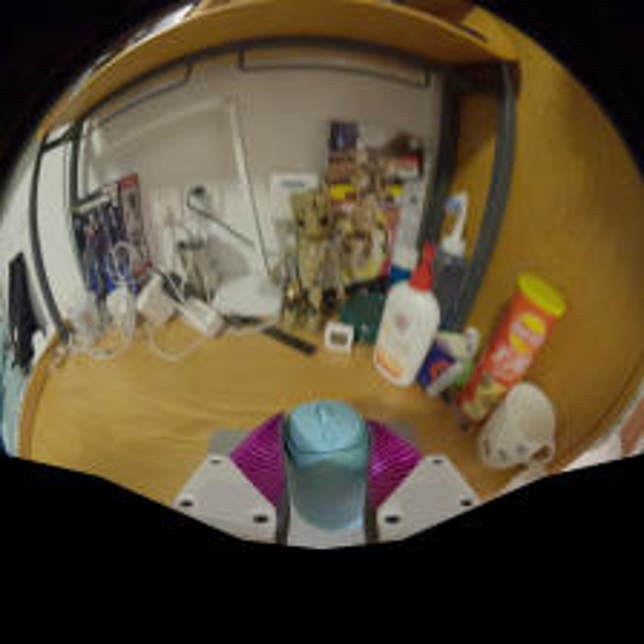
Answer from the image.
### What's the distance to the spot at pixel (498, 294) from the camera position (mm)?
332 mm from the camera.

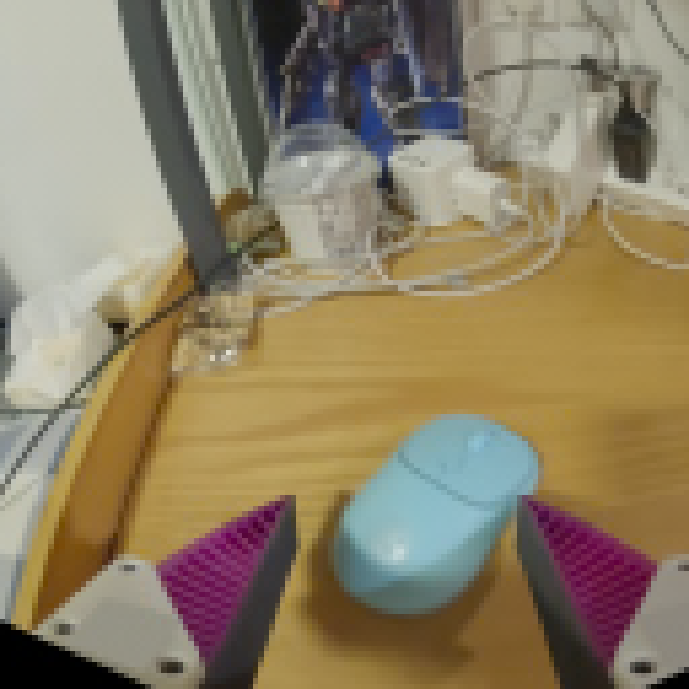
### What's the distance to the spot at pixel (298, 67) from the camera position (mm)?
379 mm from the camera.

